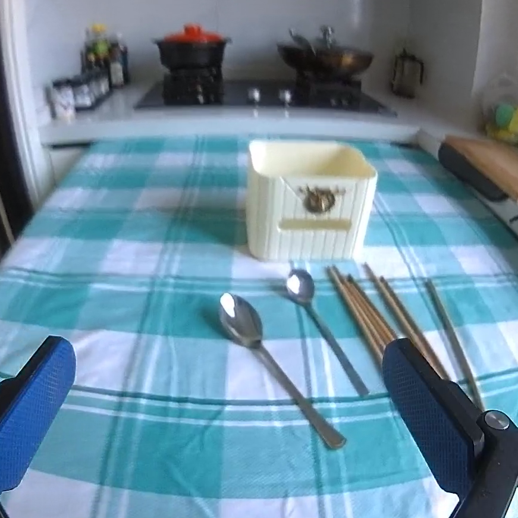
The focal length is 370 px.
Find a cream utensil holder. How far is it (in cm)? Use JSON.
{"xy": [310, 192], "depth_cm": 42.4}
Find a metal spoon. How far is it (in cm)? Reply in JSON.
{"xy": [241, 321], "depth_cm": 37.2}
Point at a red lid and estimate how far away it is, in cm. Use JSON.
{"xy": [194, 34], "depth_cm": 98.4}
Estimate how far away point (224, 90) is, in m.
1.10
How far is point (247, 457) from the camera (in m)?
0.26
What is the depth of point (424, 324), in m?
0.38
